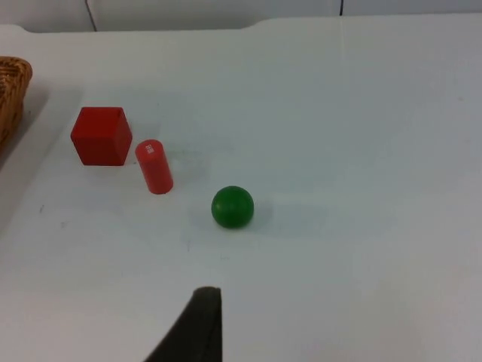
In pixel coordinates where y counts downward from the top row, which of the ball or the cube @ (102, 135) has the smaller y value?
(A) the cube
(B) the ball
Answer: (A)
If a robot mixed up left and right and fetched what it thought was the right one of the cylinder @ (154, 167) and the ball in this image, which would it bring, the cylinder @ (154, 167) or the ball?
(A) the cylinder
(B) the ball
Answer: (A)
Suppose the ball and the cube @ (102, 135) swapped spots. In the image, which side of the ball would the cube @ (102, 135) then be on: left or right?
(A) right
(B) left
Answer: (A)
